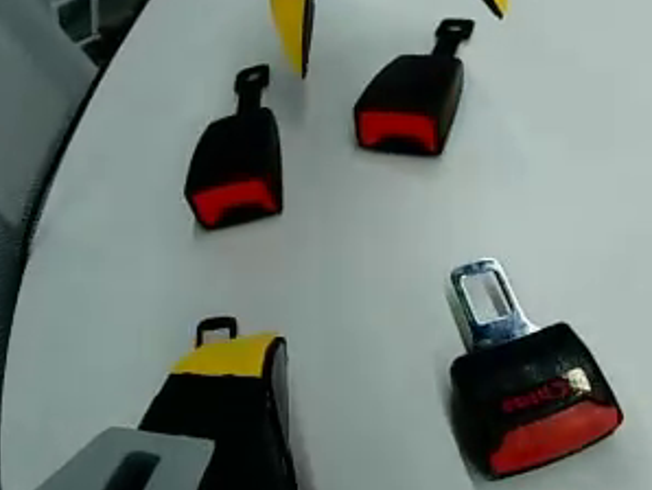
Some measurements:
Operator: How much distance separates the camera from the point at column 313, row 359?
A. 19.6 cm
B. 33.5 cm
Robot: A
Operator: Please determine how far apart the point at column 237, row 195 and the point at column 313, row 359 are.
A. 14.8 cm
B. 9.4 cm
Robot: B
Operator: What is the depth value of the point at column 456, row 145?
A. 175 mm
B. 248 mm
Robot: B
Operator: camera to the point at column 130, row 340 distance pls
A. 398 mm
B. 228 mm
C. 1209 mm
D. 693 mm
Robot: B
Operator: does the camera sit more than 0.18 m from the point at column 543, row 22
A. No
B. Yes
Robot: B
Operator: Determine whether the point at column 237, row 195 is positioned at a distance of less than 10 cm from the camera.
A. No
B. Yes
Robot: A
